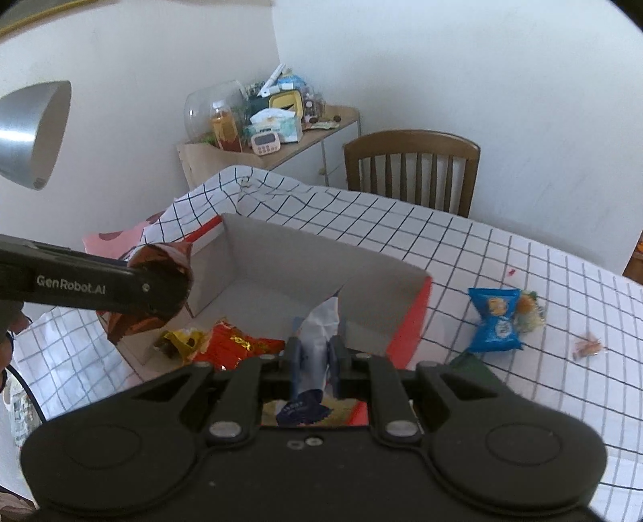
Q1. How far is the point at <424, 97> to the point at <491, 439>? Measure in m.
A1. 1.135 metres

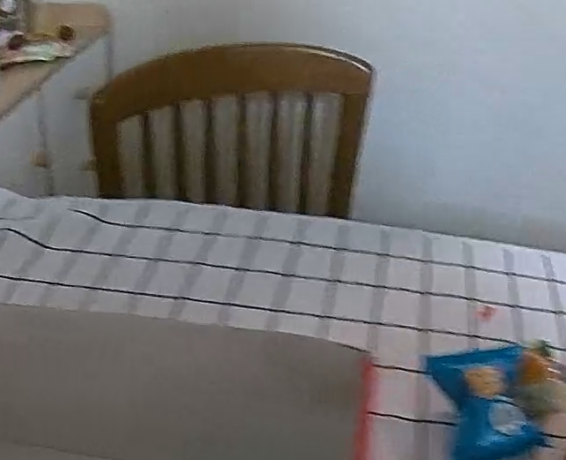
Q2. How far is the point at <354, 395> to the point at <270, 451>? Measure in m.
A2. 0.068 metres

